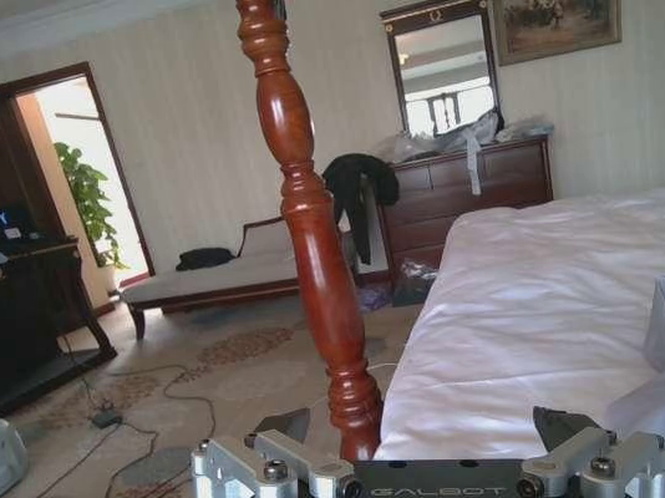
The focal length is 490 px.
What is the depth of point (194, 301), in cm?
351.0
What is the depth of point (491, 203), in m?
3.239
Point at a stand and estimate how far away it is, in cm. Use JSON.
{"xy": [309, 212], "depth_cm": 79.0}
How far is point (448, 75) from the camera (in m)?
3.453
